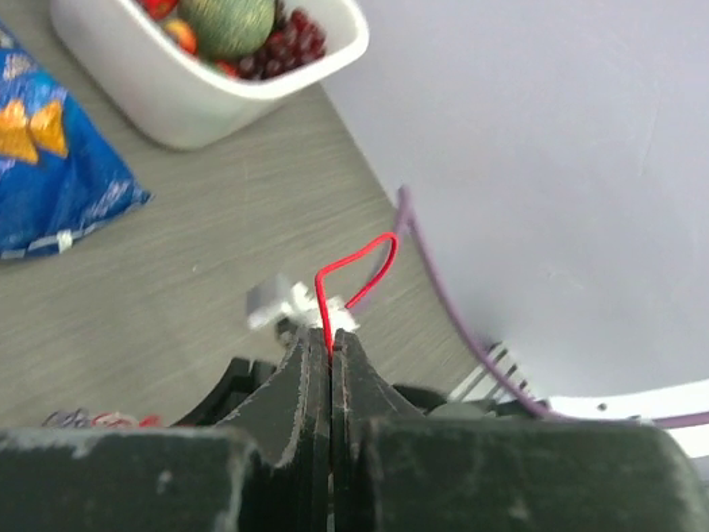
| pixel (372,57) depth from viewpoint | 83.8 centimetres |
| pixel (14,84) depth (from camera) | 48.2 centimetres |
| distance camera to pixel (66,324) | 45.2 centimetres |
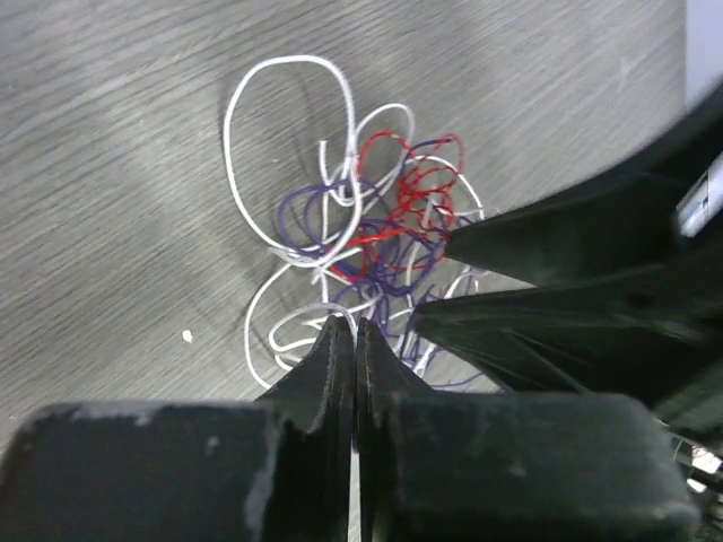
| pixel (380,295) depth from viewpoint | 24.1 centimetres |
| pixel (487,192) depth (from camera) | 28.2 centimetres |
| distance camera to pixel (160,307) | 17.2 centimetres |
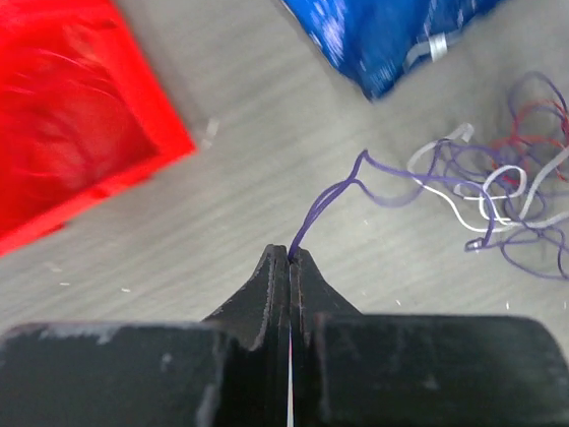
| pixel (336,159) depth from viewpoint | 32.1 centimetres |
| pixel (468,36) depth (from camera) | 29.3 centimetres |
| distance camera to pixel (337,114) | 31.3 centimetres |
